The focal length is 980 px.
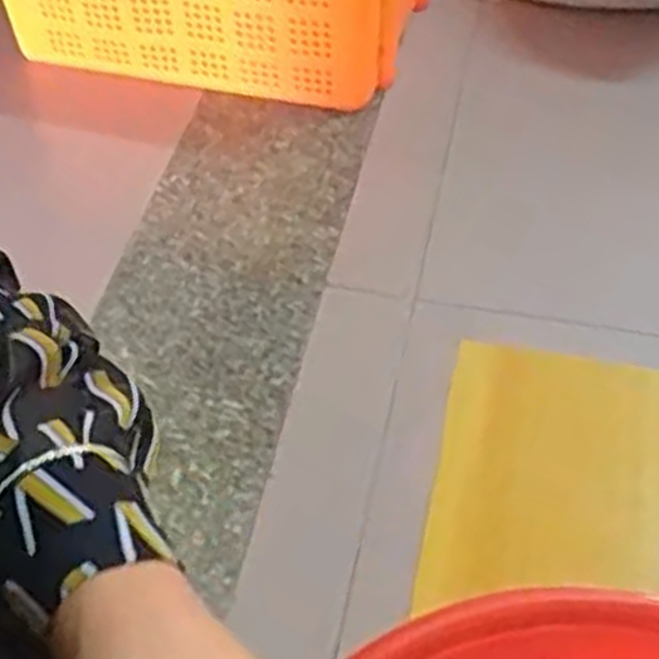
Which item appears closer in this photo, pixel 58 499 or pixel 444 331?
pixel 58 499

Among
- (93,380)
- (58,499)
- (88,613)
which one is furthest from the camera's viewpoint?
(93,380)

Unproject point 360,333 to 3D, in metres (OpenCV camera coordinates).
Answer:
(0.034, 0.005, 1.125)

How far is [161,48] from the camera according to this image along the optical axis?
1.330 metres

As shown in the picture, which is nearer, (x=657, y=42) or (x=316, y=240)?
(x=316, y=240)

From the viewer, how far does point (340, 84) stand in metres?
1.298

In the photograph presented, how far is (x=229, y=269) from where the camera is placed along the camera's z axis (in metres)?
1.148

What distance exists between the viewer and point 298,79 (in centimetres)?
129.7

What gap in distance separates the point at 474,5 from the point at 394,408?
741 millimetres

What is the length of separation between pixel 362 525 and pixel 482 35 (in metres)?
0.875

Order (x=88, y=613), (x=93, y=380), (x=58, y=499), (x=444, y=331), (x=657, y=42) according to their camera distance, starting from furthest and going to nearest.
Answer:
1. (x=657, y=42)
2. (x=444, y=331)
3. (x=93, y=380)
4. (x=58, y=499)
5. (x=88, y=613)

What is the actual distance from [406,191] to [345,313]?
51.9cm

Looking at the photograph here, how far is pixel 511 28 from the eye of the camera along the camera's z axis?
1.528 metres

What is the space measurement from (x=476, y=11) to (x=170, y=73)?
19.41 inches

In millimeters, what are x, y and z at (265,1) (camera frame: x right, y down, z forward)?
(-79, -410, 1213)

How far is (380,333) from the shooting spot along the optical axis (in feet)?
3.658

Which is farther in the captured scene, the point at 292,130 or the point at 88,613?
the point at 292,130

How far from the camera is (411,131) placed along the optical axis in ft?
5.236

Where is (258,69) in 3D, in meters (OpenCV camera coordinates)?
(-0.095, -0.349, 1.308)

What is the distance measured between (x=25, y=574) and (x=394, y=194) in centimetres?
138.4

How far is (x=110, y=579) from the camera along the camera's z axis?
0.871 feet

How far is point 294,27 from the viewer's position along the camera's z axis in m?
1.233

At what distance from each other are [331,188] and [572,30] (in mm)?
519
